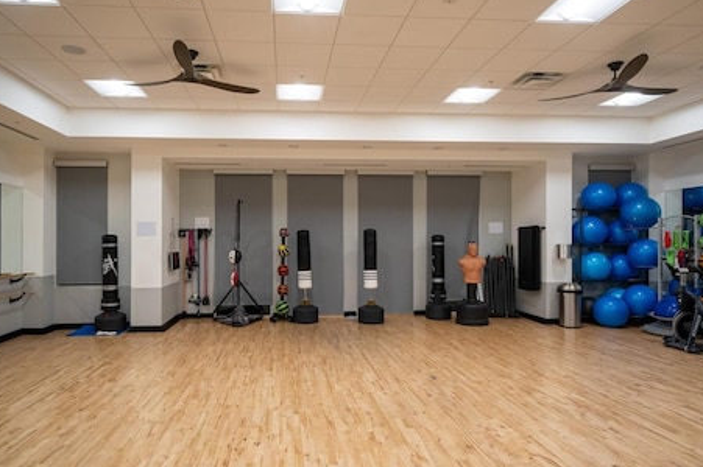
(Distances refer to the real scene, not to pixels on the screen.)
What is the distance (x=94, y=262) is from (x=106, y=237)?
0.78 meters

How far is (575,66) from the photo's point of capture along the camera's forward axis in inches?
218

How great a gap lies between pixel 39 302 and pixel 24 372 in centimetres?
277

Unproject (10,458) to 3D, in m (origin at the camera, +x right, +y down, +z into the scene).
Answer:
(-2.12, 1.41, 3.32)

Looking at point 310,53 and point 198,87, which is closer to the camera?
point 310,53

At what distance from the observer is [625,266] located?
27.2 feet

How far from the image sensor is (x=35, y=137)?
24.7 feet

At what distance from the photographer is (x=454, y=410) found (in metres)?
4.09

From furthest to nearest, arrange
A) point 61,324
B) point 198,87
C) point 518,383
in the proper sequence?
point 61,324
point 198,87
point 518,383

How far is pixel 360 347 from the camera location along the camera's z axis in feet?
22.1

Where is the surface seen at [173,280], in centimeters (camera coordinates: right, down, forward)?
(-294, 81, 885)

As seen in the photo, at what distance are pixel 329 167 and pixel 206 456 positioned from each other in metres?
6.64

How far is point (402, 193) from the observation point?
9740 millimetres

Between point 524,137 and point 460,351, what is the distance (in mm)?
3390

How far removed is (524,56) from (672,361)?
3.82 m

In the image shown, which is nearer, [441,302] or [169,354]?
[169,354]

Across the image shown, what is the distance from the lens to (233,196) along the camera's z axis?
31.4 ft

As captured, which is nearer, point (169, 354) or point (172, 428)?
point (172, 428)

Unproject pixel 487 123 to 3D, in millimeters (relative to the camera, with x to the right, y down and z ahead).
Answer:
(2027, -1622, 7660)

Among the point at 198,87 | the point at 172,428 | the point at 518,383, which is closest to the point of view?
the point at 172,428

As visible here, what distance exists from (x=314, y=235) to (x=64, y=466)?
666 centimetres

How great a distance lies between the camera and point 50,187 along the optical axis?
8.44 meters

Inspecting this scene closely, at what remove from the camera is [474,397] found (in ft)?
14.5
